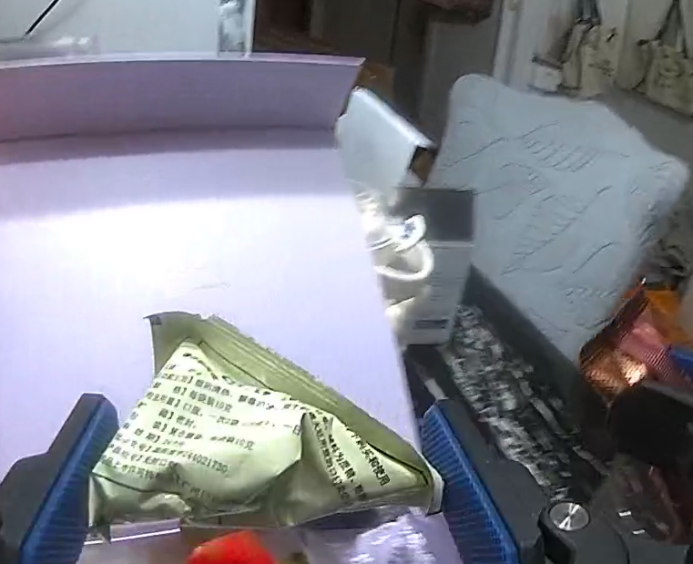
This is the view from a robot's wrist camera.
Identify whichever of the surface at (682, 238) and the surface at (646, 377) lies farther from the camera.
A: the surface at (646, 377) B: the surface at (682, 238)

B

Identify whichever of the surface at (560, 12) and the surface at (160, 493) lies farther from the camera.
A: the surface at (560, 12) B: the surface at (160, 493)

A

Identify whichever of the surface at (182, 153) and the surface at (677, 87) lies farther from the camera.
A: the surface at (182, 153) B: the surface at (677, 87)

B

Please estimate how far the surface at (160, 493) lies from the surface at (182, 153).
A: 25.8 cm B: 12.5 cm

A

